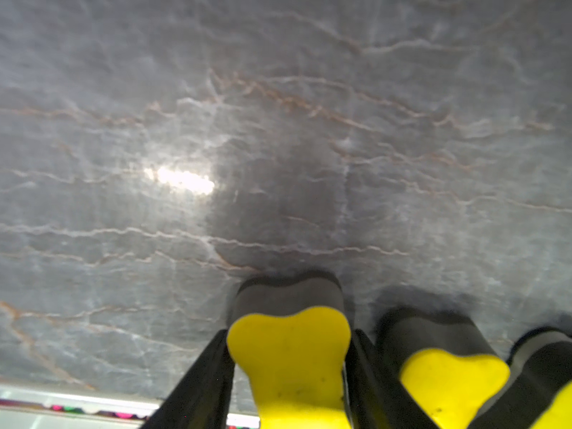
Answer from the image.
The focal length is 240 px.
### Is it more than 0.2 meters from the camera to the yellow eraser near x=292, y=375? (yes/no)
no

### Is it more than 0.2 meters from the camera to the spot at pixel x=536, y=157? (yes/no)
no

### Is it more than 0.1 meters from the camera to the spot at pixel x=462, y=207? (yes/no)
no

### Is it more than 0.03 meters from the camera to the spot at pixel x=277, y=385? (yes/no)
yes

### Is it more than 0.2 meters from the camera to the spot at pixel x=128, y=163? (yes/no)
no

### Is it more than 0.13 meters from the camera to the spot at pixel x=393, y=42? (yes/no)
no

